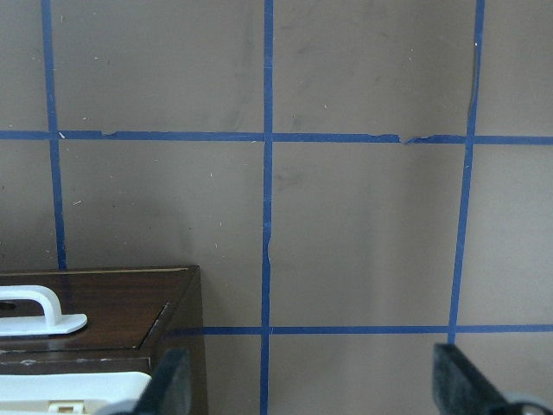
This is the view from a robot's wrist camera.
Seen from the camera, the spot at (x=212, y=86) lies at a depth of 45 cm.
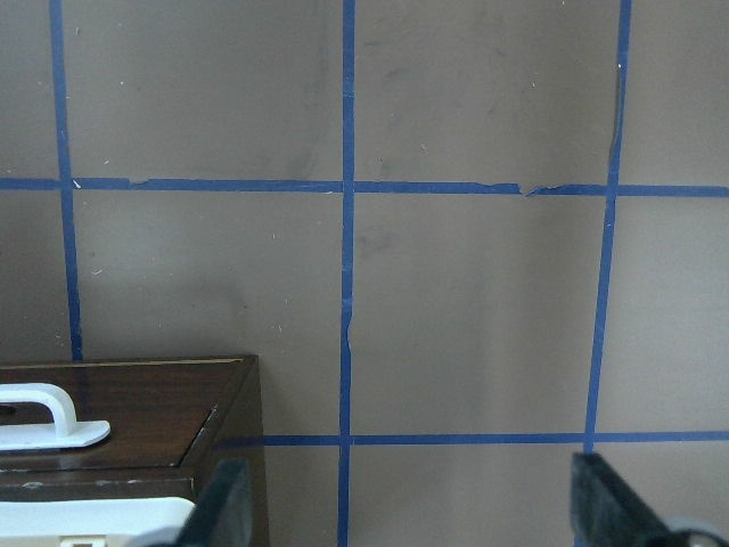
Seen from the camera, the spot at (x=584, y=68) lies at a depth of 46 cm.
